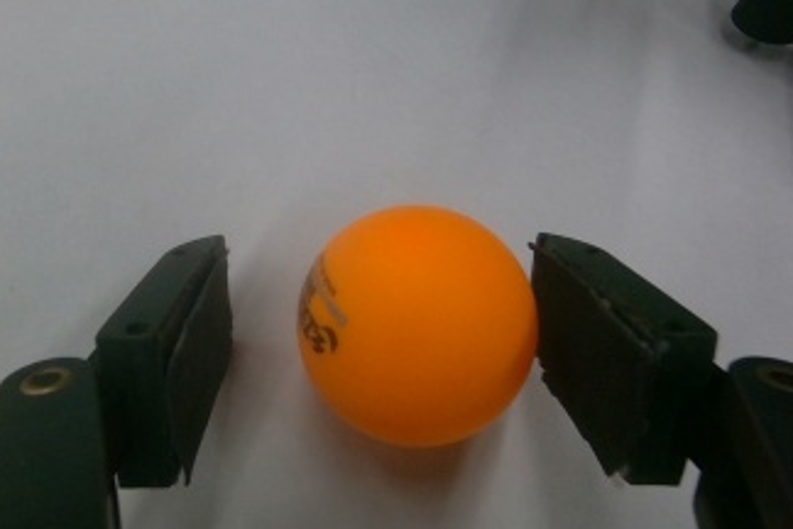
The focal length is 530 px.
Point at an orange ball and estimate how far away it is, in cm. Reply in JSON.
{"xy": [417, 302], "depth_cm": 6.8}
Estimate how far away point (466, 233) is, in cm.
7.6
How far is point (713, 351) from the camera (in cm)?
6.2
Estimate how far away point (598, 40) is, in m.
0.186
